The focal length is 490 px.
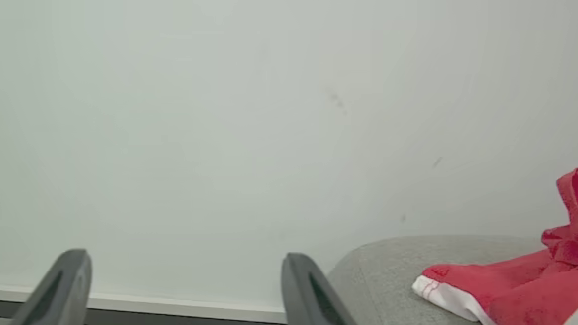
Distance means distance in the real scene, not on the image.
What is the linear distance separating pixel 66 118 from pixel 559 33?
669 mm

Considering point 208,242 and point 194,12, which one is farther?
point 208,242

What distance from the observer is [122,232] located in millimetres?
749

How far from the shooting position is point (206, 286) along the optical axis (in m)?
0.792

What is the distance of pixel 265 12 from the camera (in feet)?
2.189

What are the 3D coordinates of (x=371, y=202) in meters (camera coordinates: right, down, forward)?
(0.119, 0.062, 0.762)

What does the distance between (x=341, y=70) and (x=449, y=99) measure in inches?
5.97

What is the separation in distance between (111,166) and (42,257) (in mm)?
216

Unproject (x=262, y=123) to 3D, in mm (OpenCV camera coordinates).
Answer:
(-41, -55, 712)

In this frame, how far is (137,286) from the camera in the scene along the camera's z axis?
78.4 centimetres

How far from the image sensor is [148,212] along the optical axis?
74.1 cm

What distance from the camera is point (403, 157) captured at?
0.742m

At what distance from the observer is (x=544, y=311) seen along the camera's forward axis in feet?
0.999

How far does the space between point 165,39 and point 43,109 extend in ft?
0.692

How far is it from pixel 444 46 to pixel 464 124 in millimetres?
111

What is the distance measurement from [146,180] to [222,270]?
0.641 ft

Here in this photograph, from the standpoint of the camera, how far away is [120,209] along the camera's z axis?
2.417 ft

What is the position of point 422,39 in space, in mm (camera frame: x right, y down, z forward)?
(166, -156, 694)

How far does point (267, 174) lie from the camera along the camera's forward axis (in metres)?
0.736
